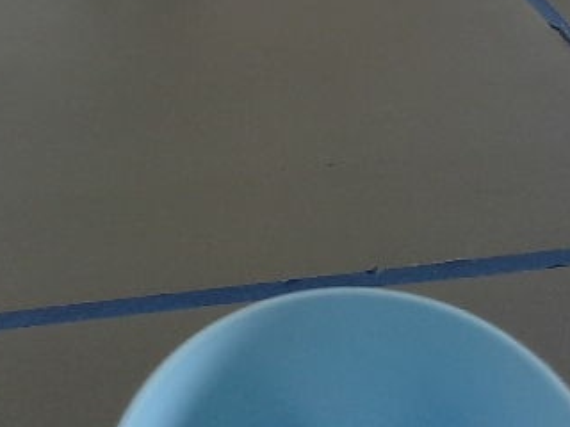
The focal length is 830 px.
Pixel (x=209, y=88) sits 449 millimeters from the camera.
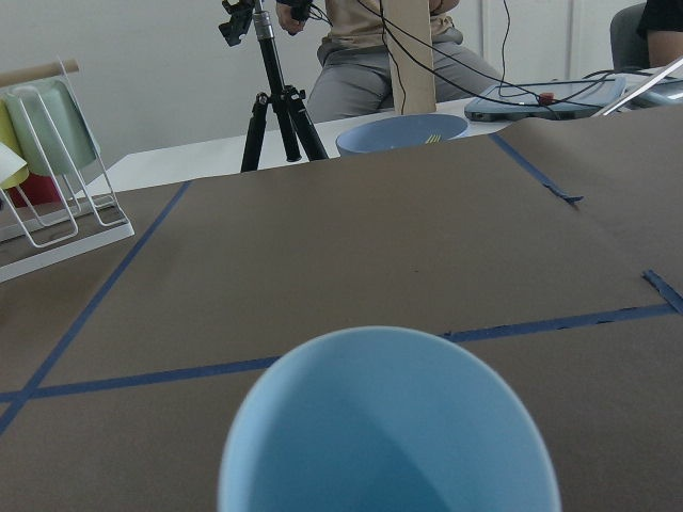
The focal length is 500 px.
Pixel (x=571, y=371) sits 258 millimeters from the camera.
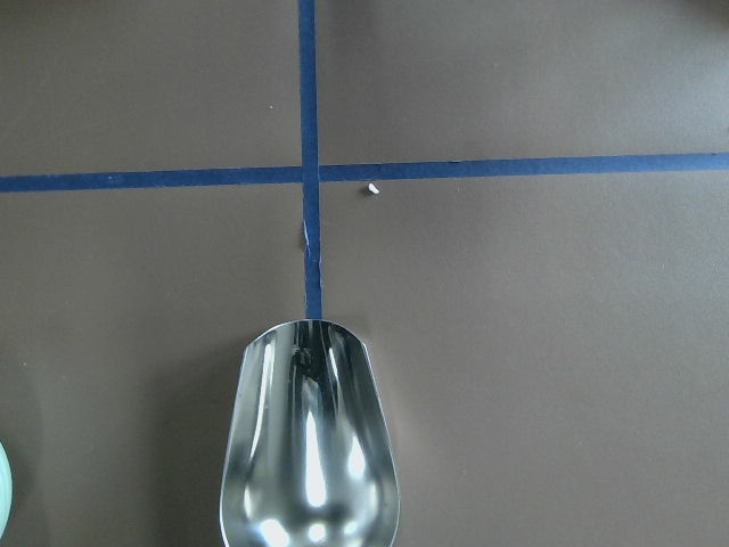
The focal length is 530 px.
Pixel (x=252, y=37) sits 322 millimeters from the camera.
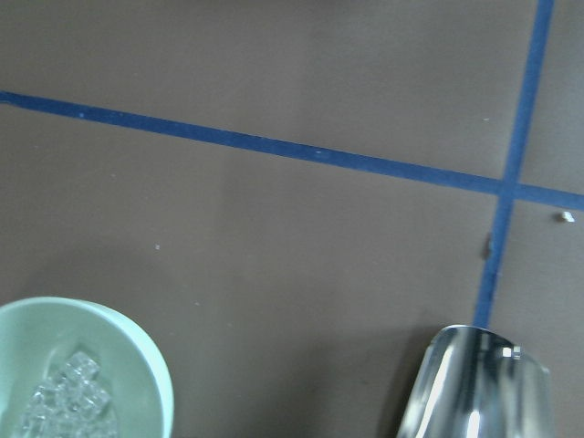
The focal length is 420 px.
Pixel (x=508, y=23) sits 272 millimeters from the camera.
